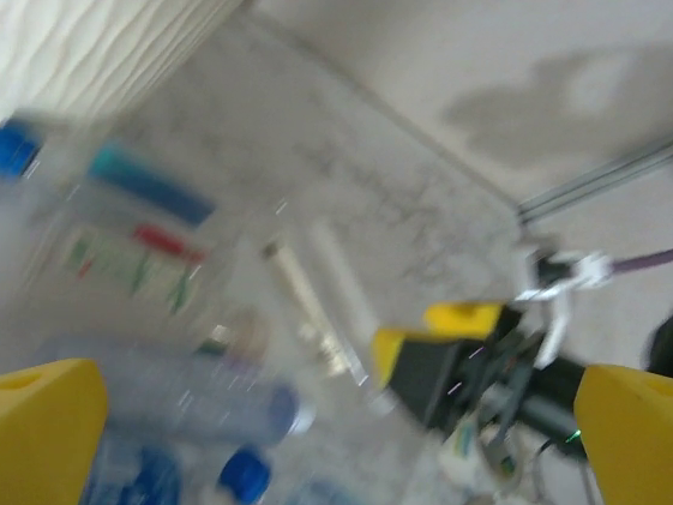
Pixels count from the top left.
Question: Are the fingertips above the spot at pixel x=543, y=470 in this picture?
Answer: yes

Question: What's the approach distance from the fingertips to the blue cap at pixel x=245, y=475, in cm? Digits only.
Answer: 11.1

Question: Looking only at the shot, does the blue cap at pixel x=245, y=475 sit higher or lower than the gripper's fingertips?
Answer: lower

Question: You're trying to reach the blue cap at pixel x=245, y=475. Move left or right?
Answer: left

